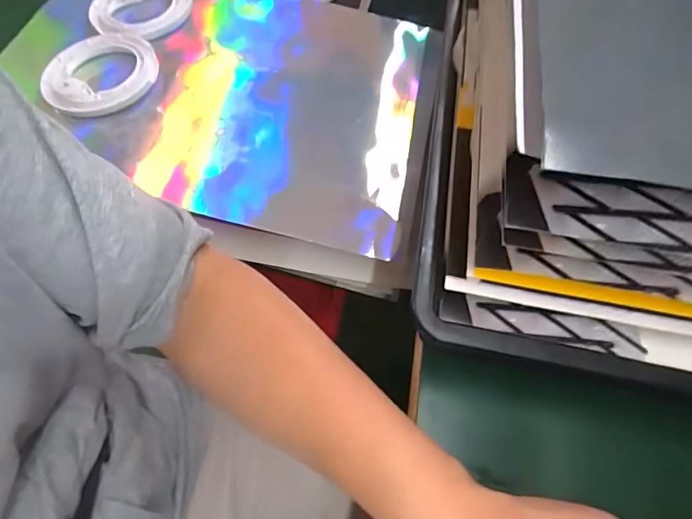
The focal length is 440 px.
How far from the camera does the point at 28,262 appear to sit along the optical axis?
21.4 centimetres

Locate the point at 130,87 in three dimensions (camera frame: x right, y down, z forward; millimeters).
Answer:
(-245, -196, 483)

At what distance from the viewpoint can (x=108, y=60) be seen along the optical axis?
51.7 centimetres

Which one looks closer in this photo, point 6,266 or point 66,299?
point 6,266

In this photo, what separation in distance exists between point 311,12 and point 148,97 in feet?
0.876

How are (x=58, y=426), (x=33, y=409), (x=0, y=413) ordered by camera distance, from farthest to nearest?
(x=58, y=426)
(x=33, y=409)
(x=0, y=413)

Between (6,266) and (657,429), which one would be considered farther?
(657,429)

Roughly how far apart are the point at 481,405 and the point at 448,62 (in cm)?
34.3

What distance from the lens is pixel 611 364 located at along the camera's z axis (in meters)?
0.321

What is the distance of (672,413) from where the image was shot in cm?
36.6

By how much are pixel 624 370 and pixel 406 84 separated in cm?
41.5

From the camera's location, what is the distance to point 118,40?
0.522 meters

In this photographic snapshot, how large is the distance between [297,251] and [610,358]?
1.042 ft

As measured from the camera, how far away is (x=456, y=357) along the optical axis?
38.7 cm

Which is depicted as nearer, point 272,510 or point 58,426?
point 58,426

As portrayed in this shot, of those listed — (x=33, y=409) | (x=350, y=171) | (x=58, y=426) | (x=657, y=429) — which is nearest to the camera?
(x=33, y=409)

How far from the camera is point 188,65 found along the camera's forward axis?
53.5 cm

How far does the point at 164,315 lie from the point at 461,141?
0.287m

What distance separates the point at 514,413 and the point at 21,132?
0.415 metres

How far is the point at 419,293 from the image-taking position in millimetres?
342

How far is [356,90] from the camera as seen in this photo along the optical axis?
1.793ft

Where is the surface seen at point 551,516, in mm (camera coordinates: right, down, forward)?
(105, 131, 233)

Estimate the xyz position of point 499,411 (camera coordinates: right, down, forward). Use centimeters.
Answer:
(13.8, 13.6, 40.4)
